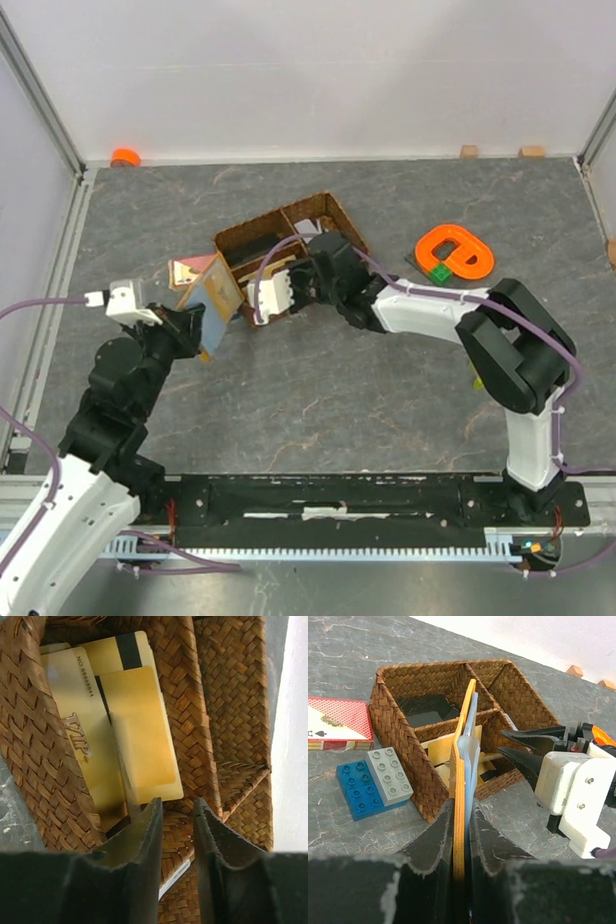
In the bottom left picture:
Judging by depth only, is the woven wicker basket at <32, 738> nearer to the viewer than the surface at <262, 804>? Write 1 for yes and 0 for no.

1

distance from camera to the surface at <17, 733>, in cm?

13.6 cm

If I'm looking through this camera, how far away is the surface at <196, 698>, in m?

0.169 m

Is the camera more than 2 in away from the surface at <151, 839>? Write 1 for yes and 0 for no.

1

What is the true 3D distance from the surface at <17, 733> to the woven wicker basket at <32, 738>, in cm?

1.3 cm

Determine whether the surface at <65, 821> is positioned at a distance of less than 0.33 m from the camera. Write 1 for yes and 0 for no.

1

